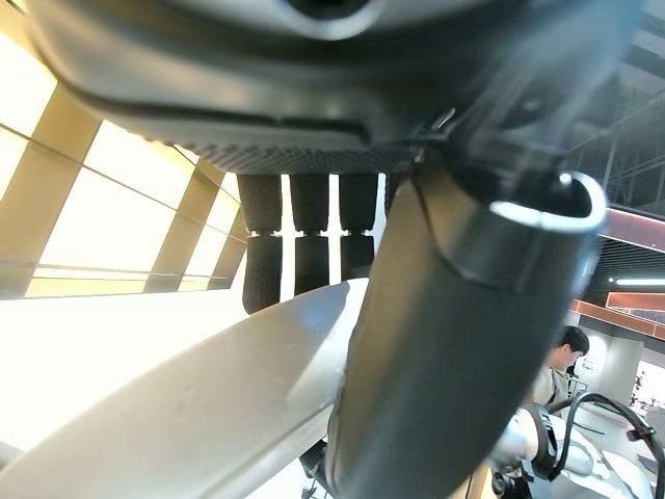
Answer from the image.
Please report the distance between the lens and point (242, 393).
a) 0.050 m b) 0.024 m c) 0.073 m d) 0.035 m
c

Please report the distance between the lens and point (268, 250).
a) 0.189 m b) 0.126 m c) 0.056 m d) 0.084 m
b

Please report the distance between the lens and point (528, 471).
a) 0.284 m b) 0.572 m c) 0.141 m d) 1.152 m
a

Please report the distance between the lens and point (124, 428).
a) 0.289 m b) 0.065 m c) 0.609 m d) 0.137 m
b

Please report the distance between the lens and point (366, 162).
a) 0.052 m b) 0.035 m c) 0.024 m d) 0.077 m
d

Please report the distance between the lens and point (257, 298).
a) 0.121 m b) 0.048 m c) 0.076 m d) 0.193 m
a

